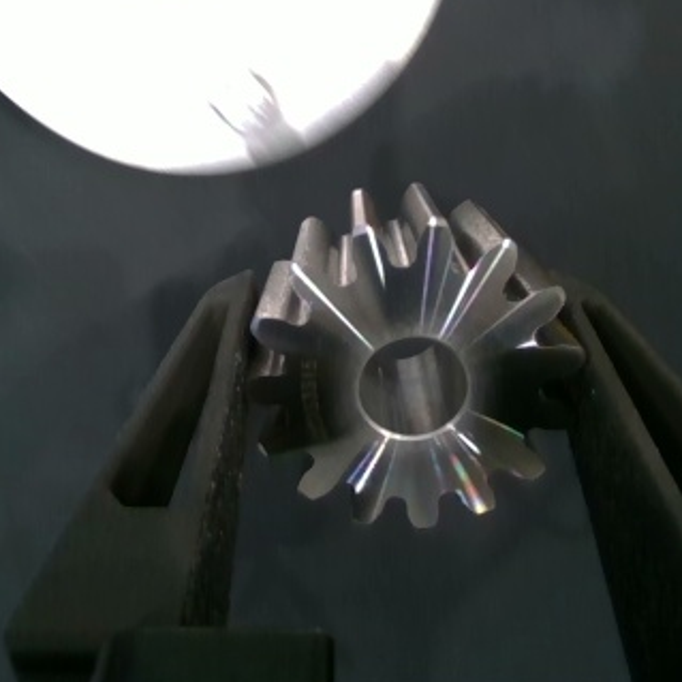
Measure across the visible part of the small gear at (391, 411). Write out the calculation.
Real size ~ 4.5 cm
Opposite edges: (355, 511), (454, 238)
Apparent size = sqrt((454 - 355)**2 + (511 - 238)**2) = 290 px
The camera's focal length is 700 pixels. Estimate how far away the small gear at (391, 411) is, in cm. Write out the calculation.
Depth = focal length * real size / apparent size = 700 * 4.5 / 290 = 10.9 cm
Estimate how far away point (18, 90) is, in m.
0.182
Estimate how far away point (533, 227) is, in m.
0.200
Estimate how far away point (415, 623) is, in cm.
24.3
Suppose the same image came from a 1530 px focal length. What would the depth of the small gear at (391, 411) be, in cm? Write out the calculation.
Depth = focal length * real size / apparent size = 1530 * 4.5 / 290 = 23.7 cm
